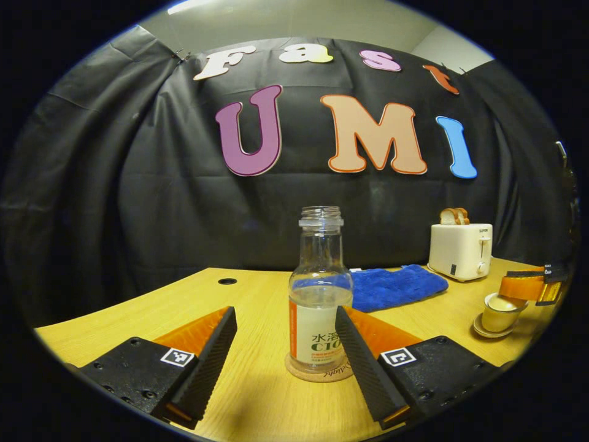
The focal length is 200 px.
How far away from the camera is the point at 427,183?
1.734ft

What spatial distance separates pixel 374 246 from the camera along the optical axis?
1.797 ft

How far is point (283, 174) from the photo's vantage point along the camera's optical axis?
0.549 metres

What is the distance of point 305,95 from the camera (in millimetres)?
534

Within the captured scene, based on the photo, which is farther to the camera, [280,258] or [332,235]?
[280,258]

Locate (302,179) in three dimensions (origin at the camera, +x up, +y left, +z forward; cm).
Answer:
(13.4, -2.2, 54.7)

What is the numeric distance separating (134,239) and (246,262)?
1.405ft

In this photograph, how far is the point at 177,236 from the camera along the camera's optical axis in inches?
22.39

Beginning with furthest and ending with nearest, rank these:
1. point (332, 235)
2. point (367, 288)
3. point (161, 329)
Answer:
point (367, 288) > point (161, 329) > point (332, 235)

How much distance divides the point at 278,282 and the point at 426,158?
0.647m

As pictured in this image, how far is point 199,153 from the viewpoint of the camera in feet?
1.850

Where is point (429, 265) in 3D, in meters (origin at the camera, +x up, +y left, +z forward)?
(-0.158, -0.437, 0.508)

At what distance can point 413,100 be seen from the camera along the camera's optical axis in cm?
51.9

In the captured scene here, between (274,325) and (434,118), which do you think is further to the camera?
(434,118)

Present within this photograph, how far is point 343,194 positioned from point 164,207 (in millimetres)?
581

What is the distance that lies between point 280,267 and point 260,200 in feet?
0.777

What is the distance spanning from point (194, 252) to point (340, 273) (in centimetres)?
56.7

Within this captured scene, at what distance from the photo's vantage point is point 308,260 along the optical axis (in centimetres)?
15.3

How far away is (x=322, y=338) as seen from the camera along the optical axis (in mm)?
134

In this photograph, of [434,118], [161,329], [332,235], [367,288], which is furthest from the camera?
[434,118]

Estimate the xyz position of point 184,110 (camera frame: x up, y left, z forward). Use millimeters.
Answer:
(488, 415, 558)

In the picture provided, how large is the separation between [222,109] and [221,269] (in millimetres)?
628

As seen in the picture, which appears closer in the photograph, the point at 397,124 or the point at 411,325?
the point at 411,325
